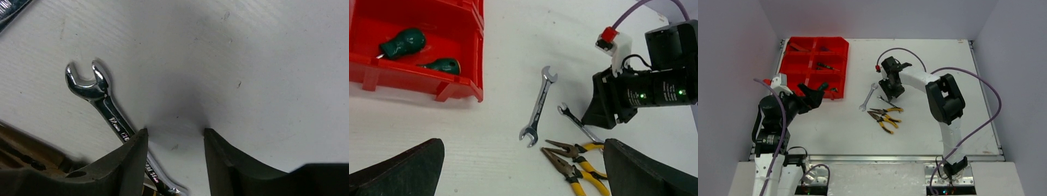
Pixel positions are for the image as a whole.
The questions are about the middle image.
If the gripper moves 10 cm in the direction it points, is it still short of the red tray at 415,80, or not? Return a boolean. true
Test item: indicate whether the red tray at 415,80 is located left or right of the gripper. Should be left.
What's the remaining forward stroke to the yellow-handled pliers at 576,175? 13.1 cm from the fingertips.
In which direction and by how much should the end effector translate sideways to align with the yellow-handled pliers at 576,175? Around 8.1 cm to the right.
